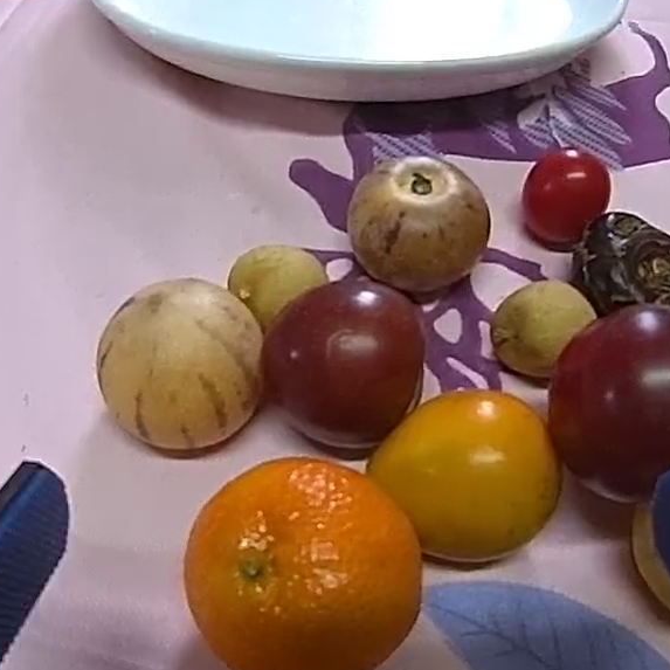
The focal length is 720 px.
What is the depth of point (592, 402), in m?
0.131
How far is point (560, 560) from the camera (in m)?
0.155
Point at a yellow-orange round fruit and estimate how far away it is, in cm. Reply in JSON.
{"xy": [302, 566], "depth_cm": 11.5}
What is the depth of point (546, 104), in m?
0.283
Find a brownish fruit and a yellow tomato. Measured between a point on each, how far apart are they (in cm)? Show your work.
Brownish fruit: at (419, 222), depth ~ 19.3 cm
Yellow tomato: at (471, 470), depth ~ 14.0 cm
Difference in the image plane ~ 5.3 cm
Depth difference = 19.3 - 14.0 = 5.3 cm
Straight-line distance = sqrt(difference in the image plane**2 + depth difference**2) = sqrt(5.3**2 + 5.3**2) = 7.5 cm
